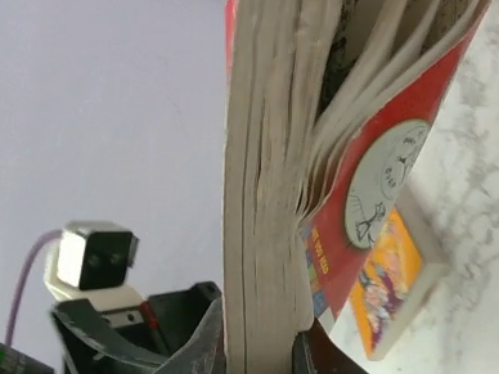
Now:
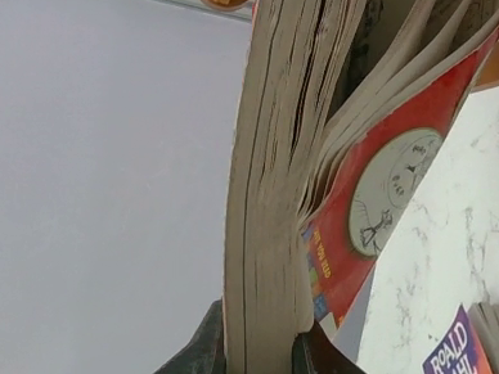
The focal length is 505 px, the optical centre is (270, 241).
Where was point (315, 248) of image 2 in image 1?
moved
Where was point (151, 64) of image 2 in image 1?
[86, 3]
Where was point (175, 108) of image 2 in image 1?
[107, 42]
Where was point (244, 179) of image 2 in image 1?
moved
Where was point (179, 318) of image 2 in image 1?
hidden
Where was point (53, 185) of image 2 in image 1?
out of view
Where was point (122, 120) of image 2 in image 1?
[58, 48]
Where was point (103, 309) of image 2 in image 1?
[33, 223]
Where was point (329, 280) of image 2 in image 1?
moved
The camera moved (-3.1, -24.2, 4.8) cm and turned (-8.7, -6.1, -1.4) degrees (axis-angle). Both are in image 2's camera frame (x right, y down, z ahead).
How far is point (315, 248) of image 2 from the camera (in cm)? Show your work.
Same point in image 1: it moved, so can't triangulate
Depth by eye: about 14.6 cm
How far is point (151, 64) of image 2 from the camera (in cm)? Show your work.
Same point in image 1: (86, 3)
Lens distortion: small
Without the rotation = (86, 3) rotated by (8.7, 6.1, 1.4) degrees = (139, -93)
Shift in y = -93 - 64 = -157 px
Pixels from centre = -93 - 241 = -334 px
Depth = (focal length * move down - pixels from centre * move ahead) / shift = (505 * (-24.2) - (-334) * 4.8) / (-157) = (-12221 - (-1603.2)) / (-157) = -10617.8 / (-157) = 67.6 cm
